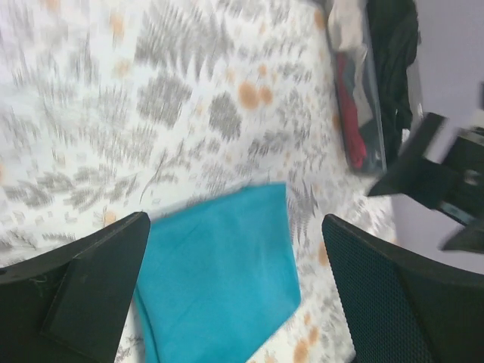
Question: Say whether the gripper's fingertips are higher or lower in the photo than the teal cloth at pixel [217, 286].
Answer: higher

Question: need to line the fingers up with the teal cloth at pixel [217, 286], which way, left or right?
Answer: left

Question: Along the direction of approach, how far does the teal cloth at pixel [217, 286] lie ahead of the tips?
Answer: 42 millimeters

